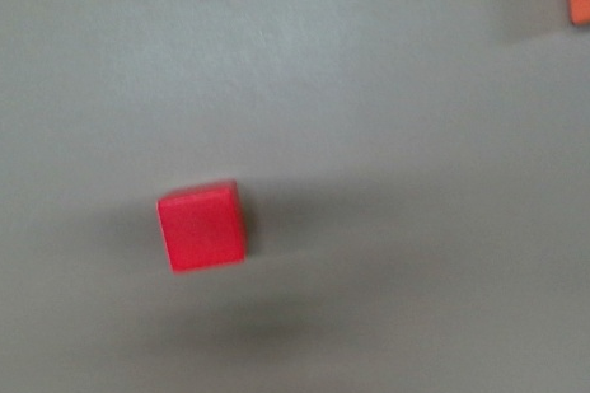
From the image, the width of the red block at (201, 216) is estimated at 50 mm.
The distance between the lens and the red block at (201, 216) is 307 mm.
